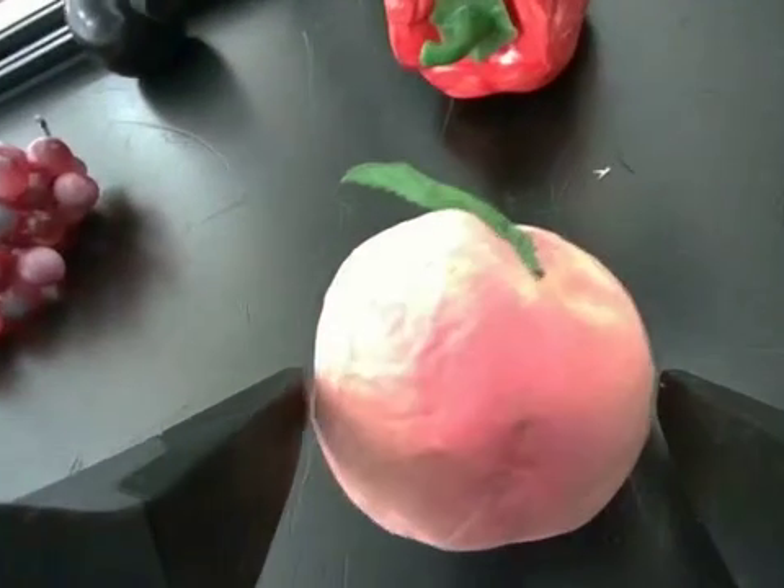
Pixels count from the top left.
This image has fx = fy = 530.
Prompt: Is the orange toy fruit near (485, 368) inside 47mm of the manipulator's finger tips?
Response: yes

